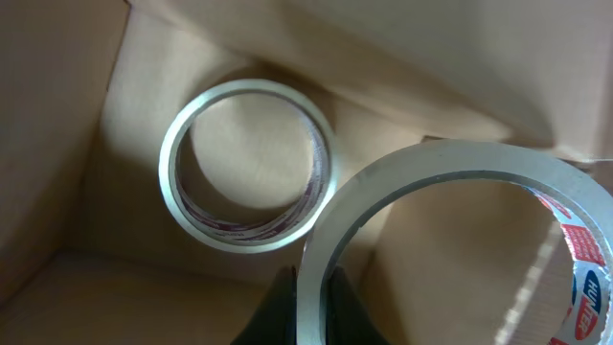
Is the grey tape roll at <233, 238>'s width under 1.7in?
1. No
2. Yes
1
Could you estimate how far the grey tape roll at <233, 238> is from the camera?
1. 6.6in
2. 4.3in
1
